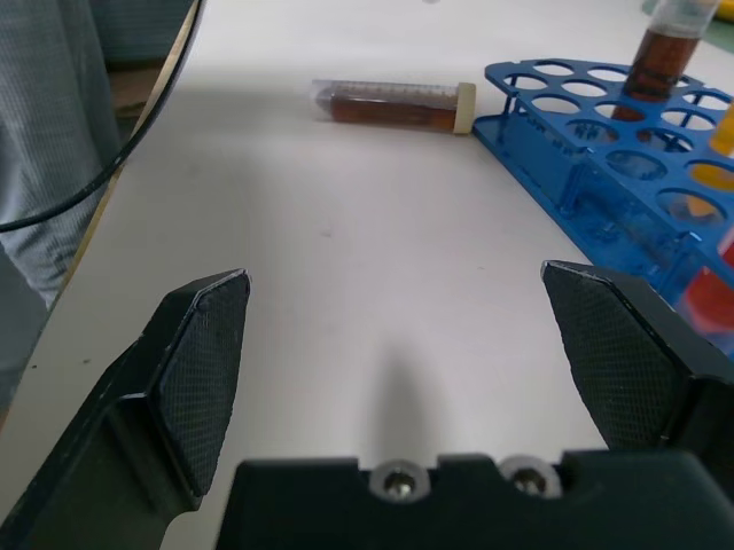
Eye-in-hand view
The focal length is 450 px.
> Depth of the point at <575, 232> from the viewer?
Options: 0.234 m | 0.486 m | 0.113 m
0.234 m
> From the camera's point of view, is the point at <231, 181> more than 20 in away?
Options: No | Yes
No
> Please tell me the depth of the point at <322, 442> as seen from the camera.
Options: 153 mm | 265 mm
153 mm
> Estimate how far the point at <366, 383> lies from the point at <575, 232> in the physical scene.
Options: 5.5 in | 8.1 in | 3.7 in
5.5 in
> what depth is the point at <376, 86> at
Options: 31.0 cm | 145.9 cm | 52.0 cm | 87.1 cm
31.0 cm
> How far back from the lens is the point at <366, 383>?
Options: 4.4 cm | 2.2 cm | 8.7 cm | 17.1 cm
17.1 cm
